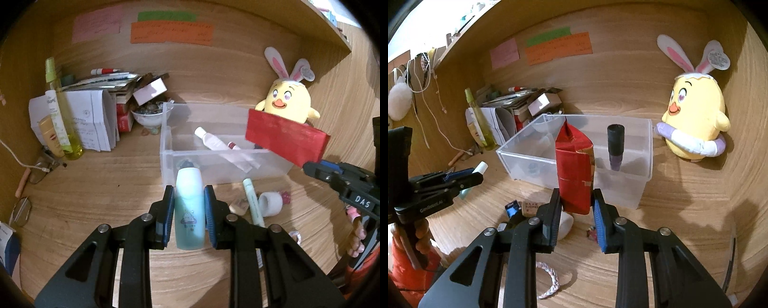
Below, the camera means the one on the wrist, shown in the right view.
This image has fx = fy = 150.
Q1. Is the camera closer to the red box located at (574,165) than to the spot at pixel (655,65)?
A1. Yep

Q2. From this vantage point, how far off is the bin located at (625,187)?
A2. Approximately 17.2 centimetres

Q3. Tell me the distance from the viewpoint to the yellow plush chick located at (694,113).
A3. Approximately 17.6 centimetres

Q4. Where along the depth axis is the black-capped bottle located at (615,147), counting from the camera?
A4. Approximately 21.3 centimetres

